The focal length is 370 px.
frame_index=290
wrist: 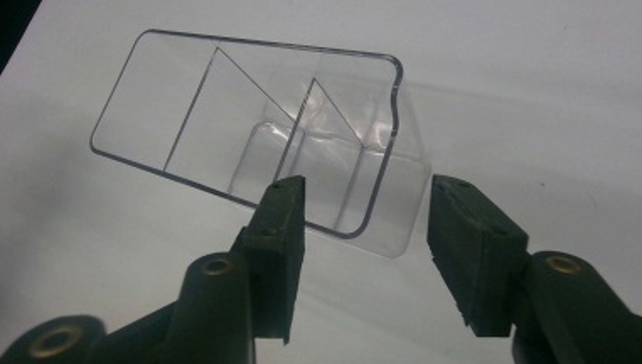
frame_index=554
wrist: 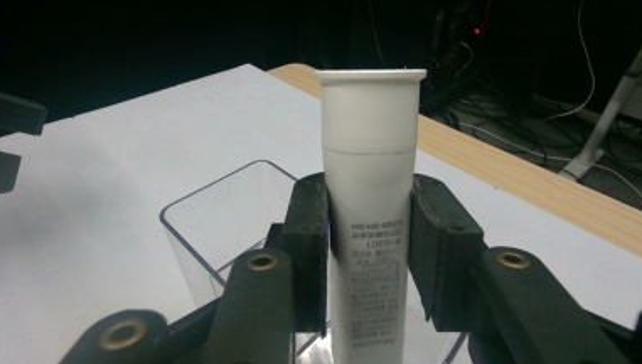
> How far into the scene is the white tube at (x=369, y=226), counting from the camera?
91 mm
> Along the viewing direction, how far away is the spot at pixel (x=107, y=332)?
57 mm
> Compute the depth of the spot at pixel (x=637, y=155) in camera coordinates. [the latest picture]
1471 mm
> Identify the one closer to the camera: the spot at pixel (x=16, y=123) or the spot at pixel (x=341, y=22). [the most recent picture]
The spot at pixel (x=16, y=123)
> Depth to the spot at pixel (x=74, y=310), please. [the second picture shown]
243 mm
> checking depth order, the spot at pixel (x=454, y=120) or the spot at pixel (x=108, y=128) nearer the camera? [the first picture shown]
The spot at pixel (x=108, y=128)
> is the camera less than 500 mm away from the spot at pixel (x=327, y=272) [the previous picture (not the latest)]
Yes
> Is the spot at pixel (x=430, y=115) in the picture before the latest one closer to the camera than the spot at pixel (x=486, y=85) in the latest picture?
Yes
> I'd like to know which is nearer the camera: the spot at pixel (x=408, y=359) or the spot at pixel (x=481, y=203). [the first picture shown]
The spot at pixel (x=481, y=203)
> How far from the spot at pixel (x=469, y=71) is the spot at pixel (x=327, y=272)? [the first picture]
144 mm
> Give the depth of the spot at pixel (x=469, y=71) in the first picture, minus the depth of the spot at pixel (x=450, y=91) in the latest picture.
-1587 mm
